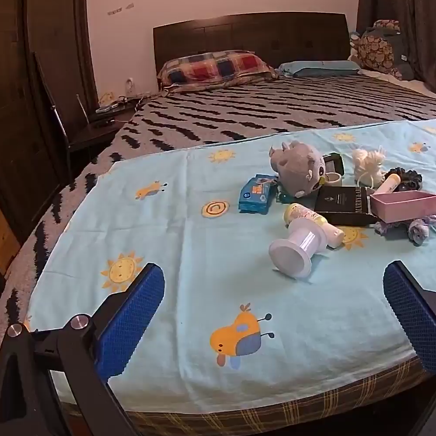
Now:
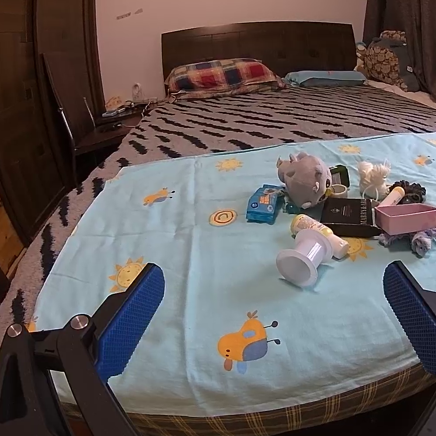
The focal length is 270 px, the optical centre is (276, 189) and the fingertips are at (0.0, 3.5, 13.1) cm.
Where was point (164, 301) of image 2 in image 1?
[163, 300]
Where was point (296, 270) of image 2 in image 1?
[290, 260]
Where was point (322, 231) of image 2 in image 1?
[316, 220]
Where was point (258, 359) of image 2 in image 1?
[251, 354]
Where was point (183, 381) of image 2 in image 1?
[176, 377]
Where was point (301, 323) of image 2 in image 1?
[296, 315]
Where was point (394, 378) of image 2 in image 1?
[393, 371]
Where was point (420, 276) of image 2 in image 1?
[418, 268]
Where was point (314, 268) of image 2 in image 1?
[307, 258]
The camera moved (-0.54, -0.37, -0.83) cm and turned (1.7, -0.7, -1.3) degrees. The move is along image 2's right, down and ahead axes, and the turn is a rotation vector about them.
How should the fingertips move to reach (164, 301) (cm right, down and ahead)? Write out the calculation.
In image 1: (163, 300)
Lens distortion: too large to triangulate
Estimated depth ≈ 26.4 cm
Right of the camera ≈ -12.4 cm
Down from the camera ≈ 12.6 cm
Offset = (right, down, depth) - fingertips = (-12.4, 12.6, 26.4) - (0.0, 3.5, 13.1) = (-12.4, 9.1, 13.3) cm
Would the fingertips close on that exact spot? no
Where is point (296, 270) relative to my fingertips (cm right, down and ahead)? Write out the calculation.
In image 1: (290, 260)
Lens distortion: small
Corrected for the turn = (290, 260) rotated by (-1.7, 0.7, 1.3) degrees = (292, 269)
Disparity in x = 292 - 296 = -4 px, too small to triangulate
Estimated depth ≈ 27.4 cm
Right of the camera ≈ 2.2 cm
Down from the camera ≈ 8.5 cm
Offset = (right, down, depth) - fingertips = (2.2, 8.5, 27.4) - (0.0, 3.5, 13.1) = (2.2, 5.0, 14.3) cm
Would the fingertips close on that exact spot? no
